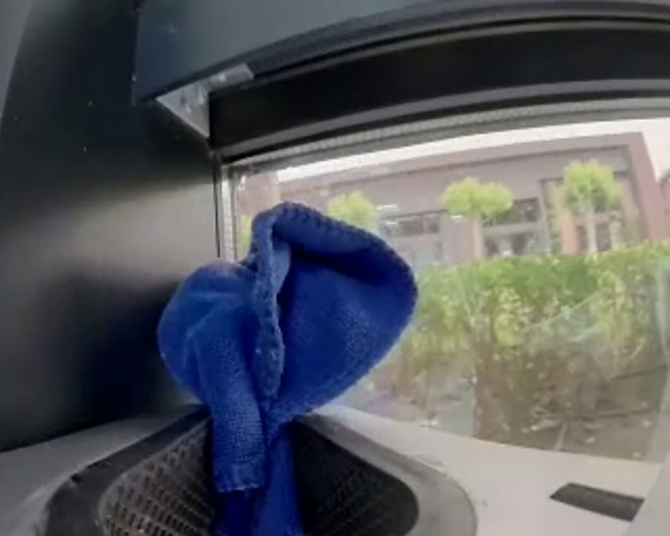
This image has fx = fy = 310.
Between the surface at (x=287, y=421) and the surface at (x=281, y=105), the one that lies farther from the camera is the surface at (x=281, y=105).
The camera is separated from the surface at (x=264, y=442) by 8.6 cm.
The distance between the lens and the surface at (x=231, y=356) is 8.7 cm.
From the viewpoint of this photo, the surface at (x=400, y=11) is 7.6 cm away.
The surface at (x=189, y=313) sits 9.2 cm from the camera.
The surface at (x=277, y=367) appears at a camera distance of 8.7 cm.
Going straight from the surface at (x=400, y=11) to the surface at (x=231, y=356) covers 11.0 cm.
